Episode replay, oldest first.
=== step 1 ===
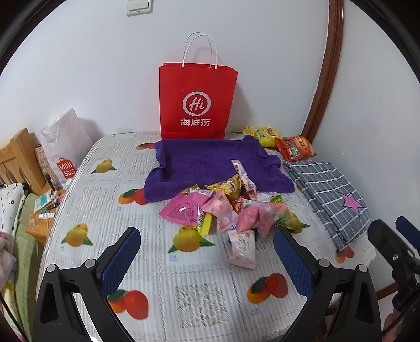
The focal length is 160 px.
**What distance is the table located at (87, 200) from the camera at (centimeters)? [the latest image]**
32.1 cm

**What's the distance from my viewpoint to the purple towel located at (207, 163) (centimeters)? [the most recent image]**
47.3 cm

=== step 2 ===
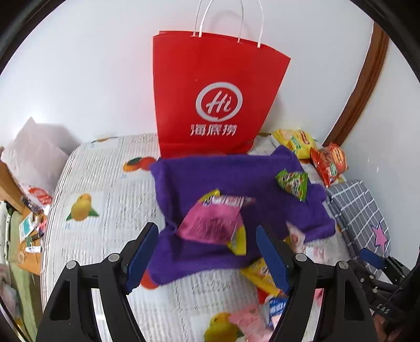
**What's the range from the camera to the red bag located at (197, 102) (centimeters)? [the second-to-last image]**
44.4 cm

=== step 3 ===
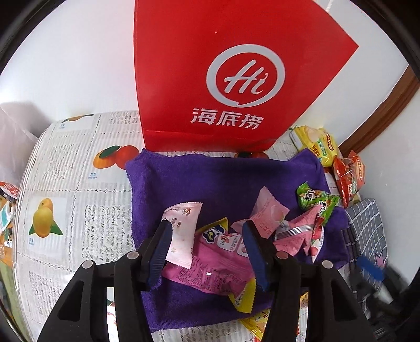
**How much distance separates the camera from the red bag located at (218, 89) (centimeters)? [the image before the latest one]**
23.6 cm

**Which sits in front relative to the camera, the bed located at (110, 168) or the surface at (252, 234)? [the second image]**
The surface at (252, 234)

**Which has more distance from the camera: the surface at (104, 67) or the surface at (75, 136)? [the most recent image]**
The surface at (75, 136)

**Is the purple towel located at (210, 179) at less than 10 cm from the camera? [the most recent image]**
No

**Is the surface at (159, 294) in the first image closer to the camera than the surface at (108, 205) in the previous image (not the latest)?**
Yes

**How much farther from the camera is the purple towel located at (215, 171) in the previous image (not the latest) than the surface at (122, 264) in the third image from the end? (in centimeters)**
26.6 cm

